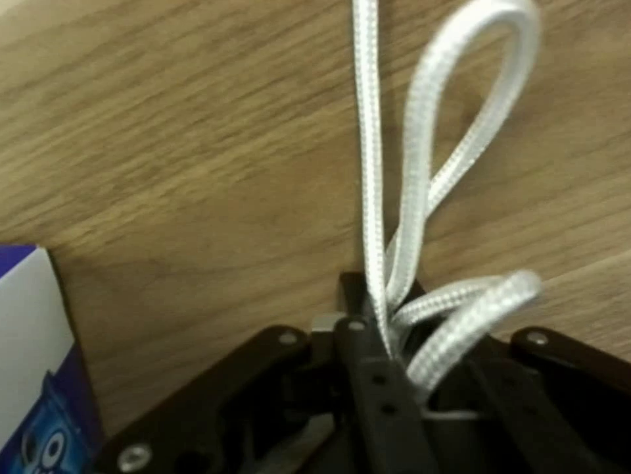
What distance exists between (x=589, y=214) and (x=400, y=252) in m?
0.065

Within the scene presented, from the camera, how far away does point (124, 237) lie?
16.4 centimetres

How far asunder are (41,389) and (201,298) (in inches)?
2.29

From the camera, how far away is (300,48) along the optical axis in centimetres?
14.0

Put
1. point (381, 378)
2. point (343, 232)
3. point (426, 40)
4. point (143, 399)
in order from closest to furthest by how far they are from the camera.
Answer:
point (381, 378), point (426, 40), point (343, 232), point (143, 399)

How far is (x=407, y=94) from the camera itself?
0.145m

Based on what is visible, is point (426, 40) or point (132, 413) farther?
point (132, 413)

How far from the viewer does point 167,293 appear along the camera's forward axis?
0.567ft

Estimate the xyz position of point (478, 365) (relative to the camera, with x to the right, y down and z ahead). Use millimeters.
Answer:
(35, 27, 104)

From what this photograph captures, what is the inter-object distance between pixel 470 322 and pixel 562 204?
67mm

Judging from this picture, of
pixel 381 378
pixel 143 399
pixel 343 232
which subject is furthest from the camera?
pixel 143 399

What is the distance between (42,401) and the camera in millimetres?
152

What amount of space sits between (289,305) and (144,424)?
89 mm

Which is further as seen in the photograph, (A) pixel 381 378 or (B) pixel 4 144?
(B) pixel 4 144

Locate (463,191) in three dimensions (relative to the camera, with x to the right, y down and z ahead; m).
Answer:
(0.047, -0.014, 0.158)

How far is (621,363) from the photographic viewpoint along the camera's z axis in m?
0.114

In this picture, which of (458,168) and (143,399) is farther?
(143,399)

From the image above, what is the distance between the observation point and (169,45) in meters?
0.139

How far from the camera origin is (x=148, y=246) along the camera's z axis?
0.165 meters

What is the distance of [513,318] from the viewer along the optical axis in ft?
0.581

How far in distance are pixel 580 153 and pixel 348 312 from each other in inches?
3.42

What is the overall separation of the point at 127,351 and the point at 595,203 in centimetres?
17.3

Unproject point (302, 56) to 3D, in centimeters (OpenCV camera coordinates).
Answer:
(-0.4, -5.2, 14.1)
